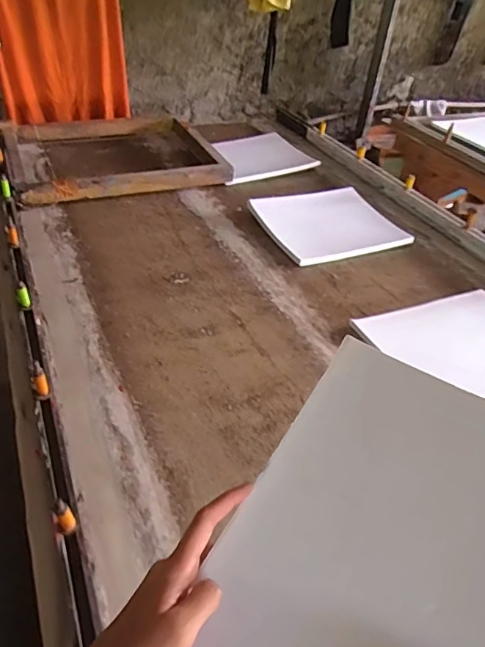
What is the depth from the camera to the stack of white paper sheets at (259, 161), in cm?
131.8
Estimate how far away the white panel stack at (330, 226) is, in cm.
104.3
